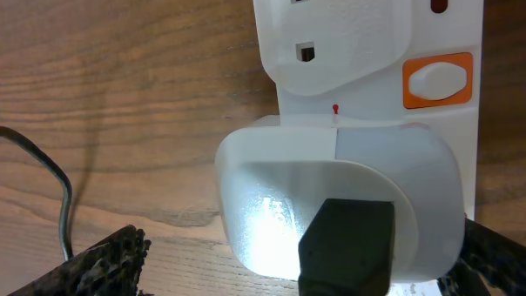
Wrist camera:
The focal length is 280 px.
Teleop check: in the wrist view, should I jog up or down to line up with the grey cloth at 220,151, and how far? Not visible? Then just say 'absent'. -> absent
Locate a white adapter with one point. Not visible? Then just say 'absent'. -> 335,187
Locate the orange switch and estimate the distance from the camera (centimetres). Not visible? Then just say 'absent'. -> 438,78, 8.5 centimeters
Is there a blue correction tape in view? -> No.
